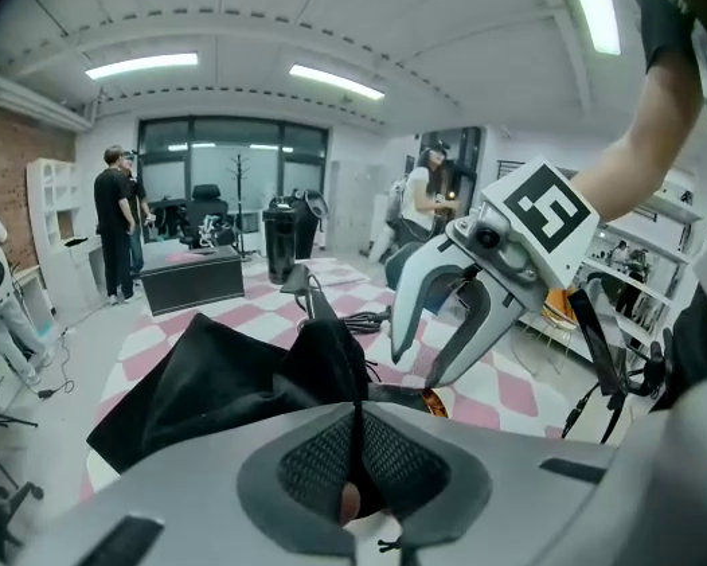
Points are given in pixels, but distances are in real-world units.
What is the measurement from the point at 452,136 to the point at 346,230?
317.8cm

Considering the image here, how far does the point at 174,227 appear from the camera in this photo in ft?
9.608

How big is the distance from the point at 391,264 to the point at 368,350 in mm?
1046

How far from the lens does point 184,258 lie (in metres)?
0.358

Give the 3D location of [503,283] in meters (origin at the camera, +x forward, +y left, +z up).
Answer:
(0.142, -0.120, 0.002)

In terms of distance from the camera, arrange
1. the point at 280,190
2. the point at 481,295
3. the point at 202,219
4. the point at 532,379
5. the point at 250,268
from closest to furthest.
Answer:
the point at 481,295 → the point at 532,379 → the point at 250,268 → the point at 202,219 → the point at 280,190

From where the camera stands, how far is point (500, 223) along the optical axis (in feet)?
0.417

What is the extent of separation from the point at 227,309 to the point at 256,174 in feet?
13.190

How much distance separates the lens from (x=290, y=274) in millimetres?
495

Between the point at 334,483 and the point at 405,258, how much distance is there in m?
1.294

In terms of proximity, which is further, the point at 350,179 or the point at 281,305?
the point at 350,179

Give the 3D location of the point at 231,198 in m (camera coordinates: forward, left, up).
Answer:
(3.323, 2.210, 1.582)

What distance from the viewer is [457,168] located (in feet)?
13.007

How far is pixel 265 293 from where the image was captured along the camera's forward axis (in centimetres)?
45.9

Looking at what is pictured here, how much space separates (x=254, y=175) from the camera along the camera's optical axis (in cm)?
341.7

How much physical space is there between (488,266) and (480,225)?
0.119 ft

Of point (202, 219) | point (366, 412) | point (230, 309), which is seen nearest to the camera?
point (366, 412)

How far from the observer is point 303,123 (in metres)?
3.475

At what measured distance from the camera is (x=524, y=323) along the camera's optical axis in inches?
83.59

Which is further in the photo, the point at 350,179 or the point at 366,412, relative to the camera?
the point at 350,179

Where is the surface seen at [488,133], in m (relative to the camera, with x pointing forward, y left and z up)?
(3.243, -2.705, 3.105)

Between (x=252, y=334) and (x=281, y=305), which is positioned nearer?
(x=252, y=334)

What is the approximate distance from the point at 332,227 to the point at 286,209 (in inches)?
146.51
